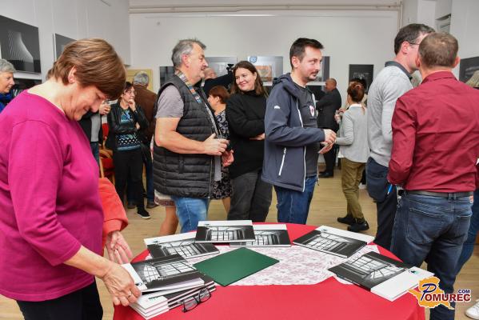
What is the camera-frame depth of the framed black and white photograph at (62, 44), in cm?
517.6
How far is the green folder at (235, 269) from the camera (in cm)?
134.9
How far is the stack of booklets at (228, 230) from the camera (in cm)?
164.6
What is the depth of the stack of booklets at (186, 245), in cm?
150.7
